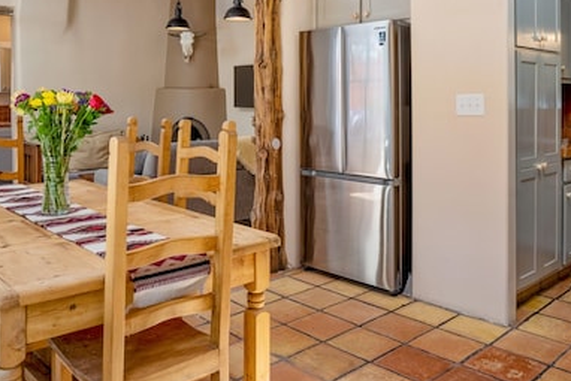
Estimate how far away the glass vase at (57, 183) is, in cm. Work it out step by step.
Edges: (56, 145), (56, 215)
Actual size ~ 28.0 cm
Size in pixels = 215 - 145 = 70 px
Focal length ~ 540 px
Depth = focal length * actual size / size in pixels = 540 * 28.0 / 70 = 216.0 cm
